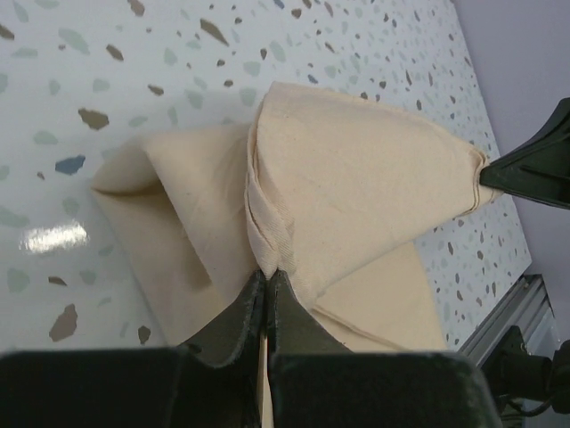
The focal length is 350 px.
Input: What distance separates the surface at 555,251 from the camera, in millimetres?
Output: 707 millimetres
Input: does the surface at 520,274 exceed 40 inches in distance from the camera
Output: No
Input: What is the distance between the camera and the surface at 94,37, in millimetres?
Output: 255 millimetres
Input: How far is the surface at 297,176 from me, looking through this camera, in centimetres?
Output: 17.2 centimetres
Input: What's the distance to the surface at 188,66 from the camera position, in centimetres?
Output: 30.0 centimetres
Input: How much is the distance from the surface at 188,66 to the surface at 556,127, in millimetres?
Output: 334 millimetres
